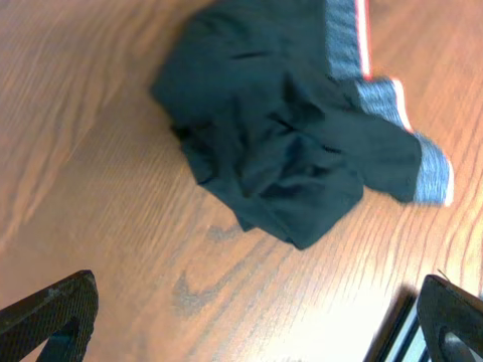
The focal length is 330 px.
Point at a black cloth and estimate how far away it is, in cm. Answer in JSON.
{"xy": [286, 147], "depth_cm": 31.7}
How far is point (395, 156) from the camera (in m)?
0.300
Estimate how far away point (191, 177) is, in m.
0.357
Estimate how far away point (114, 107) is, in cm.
37.6
